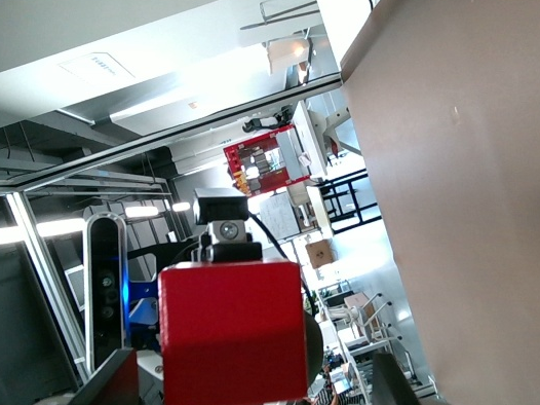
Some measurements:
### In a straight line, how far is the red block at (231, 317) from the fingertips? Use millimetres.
Around 22 millimeters.

